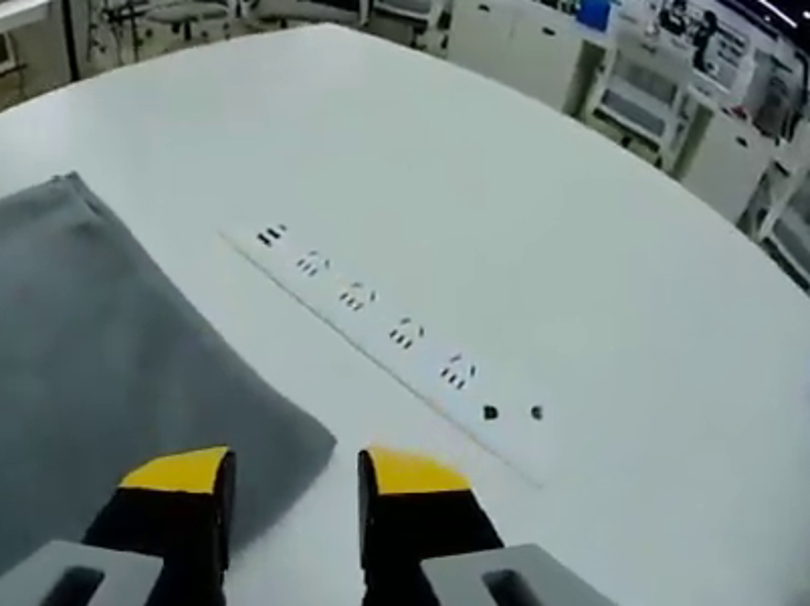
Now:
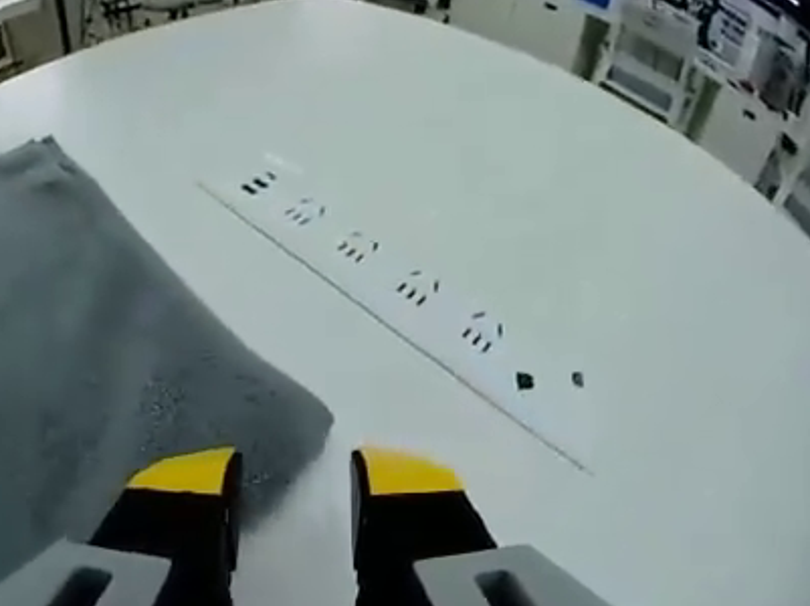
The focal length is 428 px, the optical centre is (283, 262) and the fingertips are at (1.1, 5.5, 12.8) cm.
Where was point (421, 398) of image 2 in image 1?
[406, 426]
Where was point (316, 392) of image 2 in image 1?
[321, 419]
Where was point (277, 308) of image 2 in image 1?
[291, 350]
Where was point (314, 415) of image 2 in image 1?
[319, 439]
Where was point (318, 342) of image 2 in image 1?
[324, 379]
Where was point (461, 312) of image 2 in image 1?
[441, 355]
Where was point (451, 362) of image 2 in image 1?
[432, 397]
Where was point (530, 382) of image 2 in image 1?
[494, 414]
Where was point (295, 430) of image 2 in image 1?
[305, 452]
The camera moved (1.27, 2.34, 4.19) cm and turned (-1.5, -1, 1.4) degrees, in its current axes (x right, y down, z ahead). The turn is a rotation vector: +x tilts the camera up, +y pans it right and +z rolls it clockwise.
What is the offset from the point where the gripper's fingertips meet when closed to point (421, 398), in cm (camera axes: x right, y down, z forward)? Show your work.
Same point in image 1: (406, 426)
Lens distortion: too large to triangulate
Estimated depth: about 17.4 cm
Right of the camera: about 6.1 cm
Down from the camera: about 6.0 cm
Offset = (right, down, depth) - fingertips = (6.1, 6.0, 17.4) - (1.1, 5.5, 12.8) = (5.0, 0.5, 4.6) cm
Between the fingers? no
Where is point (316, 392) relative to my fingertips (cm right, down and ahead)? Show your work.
Same point in image 1: (321, 419)
Lens distortion: too large to triangulate
Estimated depth: about 17.8 cm
Right of the camera: about 1.4 cm
Down from the camera: about 5.6 cm
Offset = (right, down, depth) - fingertips = (1.4, 5.6, 17.8) - (1.1, 5.5, 12.8) = (0.3, 0.1, 5.0) cm
Between the fingers? no
